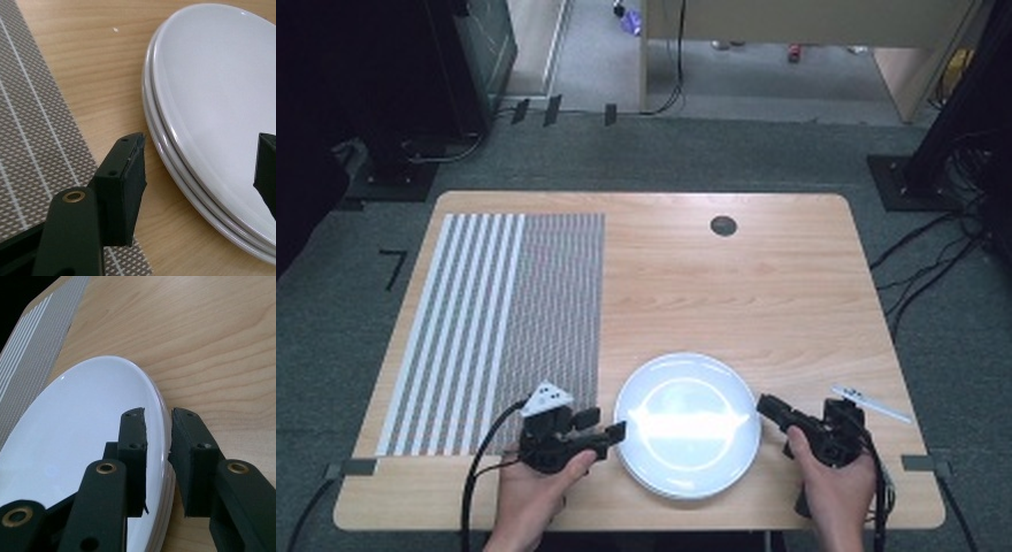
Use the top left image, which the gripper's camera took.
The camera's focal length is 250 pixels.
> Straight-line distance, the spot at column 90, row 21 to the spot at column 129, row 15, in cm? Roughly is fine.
I get 3 centimeters.
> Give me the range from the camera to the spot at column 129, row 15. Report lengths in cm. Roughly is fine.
The spot at column 129, row 15 sits about 20 centimeters away.
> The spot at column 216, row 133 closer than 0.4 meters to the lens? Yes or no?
yes
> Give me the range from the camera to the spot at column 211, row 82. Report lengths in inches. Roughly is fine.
I'd say 7 inches.
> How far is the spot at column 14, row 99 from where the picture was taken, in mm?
The camera is 136 millimeters from the spot at column 14, row 99.
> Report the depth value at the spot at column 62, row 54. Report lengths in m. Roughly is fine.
About 0.16 meters.
